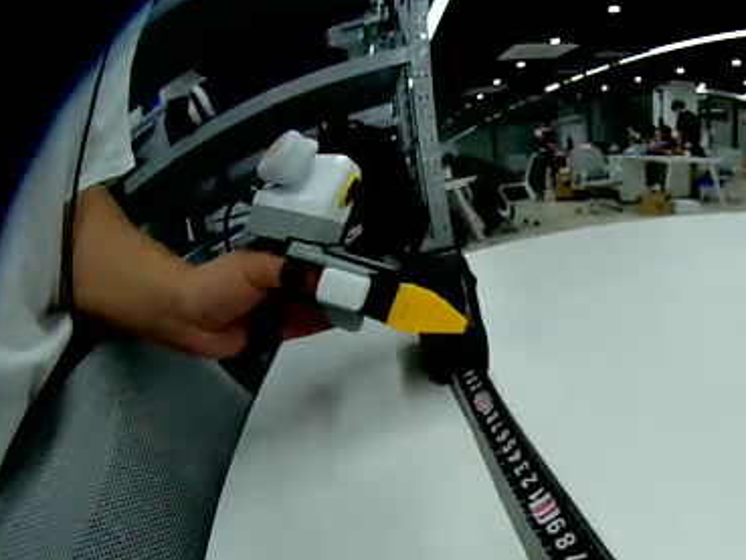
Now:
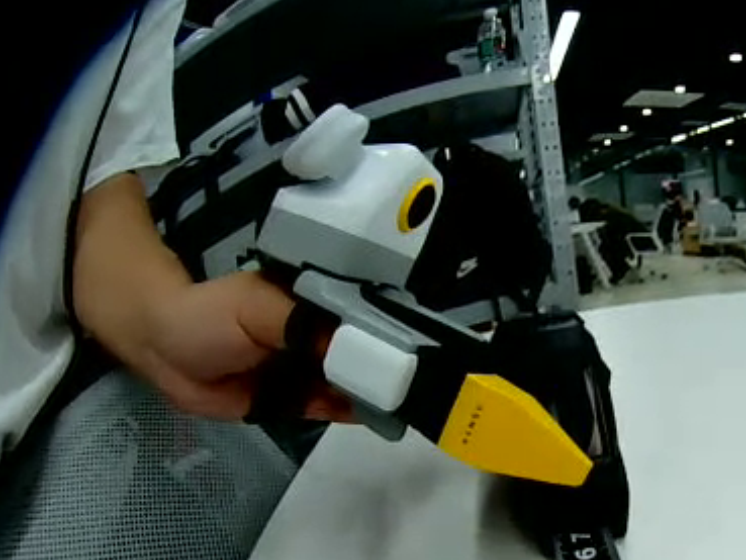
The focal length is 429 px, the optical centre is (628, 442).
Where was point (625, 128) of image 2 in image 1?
[498, 81]
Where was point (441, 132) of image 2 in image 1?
[321, 110]
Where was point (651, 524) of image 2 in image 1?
[510, 361]
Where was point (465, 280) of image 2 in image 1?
[353, 244]
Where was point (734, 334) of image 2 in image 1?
[579, 255]
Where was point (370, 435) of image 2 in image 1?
[307, 361]
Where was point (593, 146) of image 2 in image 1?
[466, 101]
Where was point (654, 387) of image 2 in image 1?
[514, 294]
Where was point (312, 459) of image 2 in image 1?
[263, 388]
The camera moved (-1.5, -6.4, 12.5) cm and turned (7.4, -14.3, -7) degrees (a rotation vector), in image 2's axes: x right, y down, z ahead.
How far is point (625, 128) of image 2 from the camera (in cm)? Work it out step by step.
In image 1: (498, 81)
Lens distortion: too large to triangulate
Estimated depth: about 468.8 cm
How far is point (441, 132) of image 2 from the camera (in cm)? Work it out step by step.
In image 1: (321, 110)
Lens distortion: too large to triangulate
Estimated depth: about 93.6 cm
